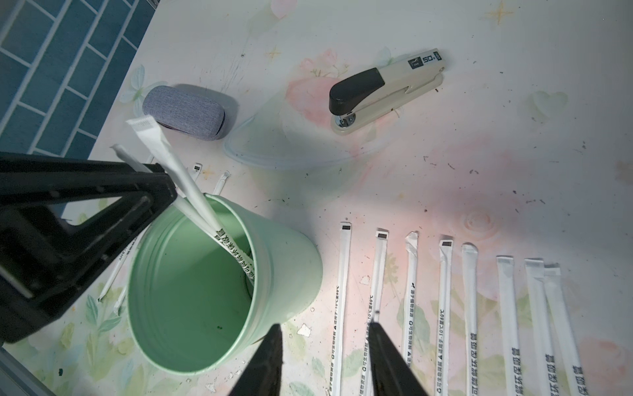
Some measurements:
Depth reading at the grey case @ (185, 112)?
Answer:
~351 mm
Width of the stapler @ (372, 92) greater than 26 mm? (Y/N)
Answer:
Y
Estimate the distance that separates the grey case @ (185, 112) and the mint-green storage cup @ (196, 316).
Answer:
~296 mm
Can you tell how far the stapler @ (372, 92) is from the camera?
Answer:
~268 mm
